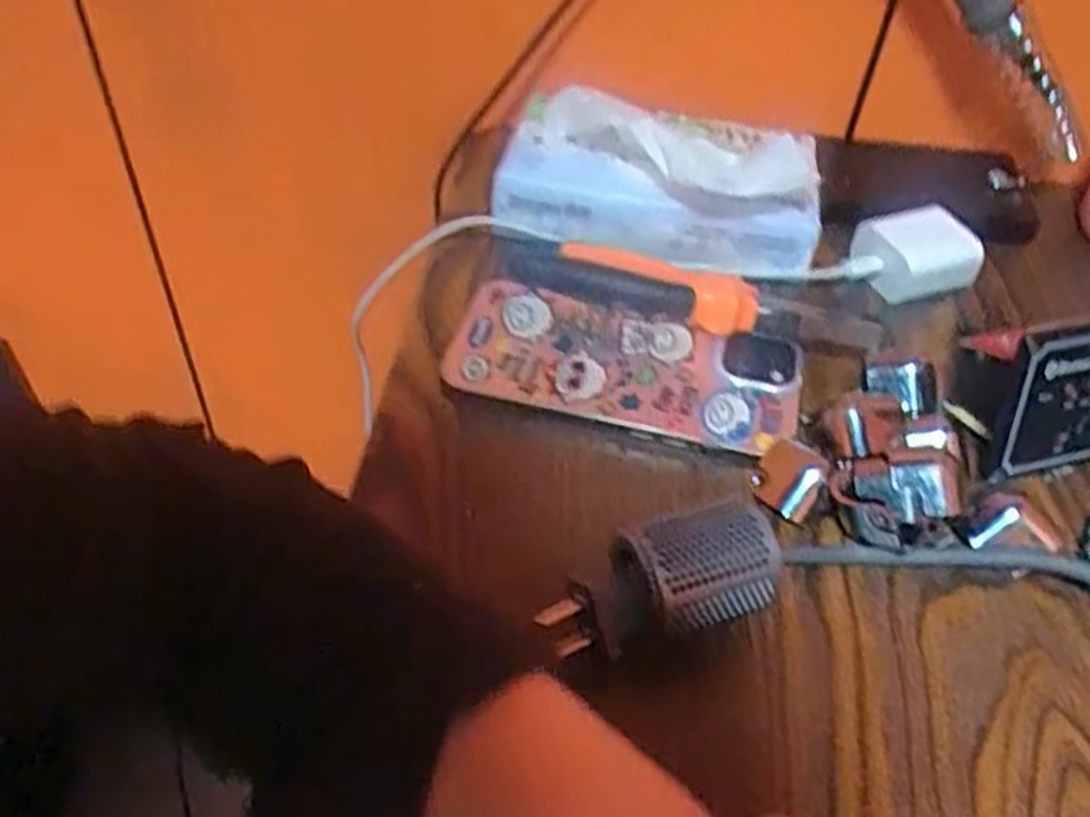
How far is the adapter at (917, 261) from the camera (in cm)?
43.1
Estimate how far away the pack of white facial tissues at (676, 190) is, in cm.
42.6
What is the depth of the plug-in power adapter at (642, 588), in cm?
28.2
